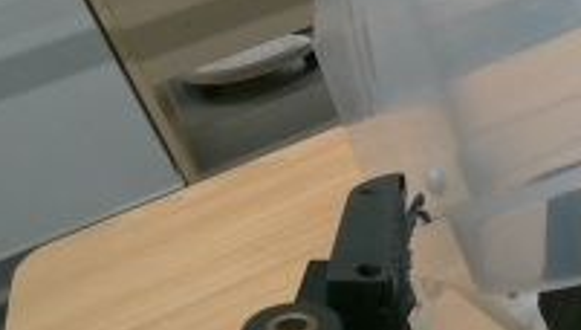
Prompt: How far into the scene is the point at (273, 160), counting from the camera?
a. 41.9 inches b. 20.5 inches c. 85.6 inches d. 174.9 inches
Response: b. 20.5 inches

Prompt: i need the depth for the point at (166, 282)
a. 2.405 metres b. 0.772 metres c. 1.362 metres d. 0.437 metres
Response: d. 0.437 metres

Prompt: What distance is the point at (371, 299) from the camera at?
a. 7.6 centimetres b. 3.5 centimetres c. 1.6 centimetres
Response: a. 7.6 centimetres

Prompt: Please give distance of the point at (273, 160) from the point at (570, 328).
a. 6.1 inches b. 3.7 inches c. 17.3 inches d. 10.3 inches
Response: c. 17.3 inches

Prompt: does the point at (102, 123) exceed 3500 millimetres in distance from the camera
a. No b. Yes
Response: a. No

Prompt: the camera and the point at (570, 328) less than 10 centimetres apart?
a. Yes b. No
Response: a. Yes

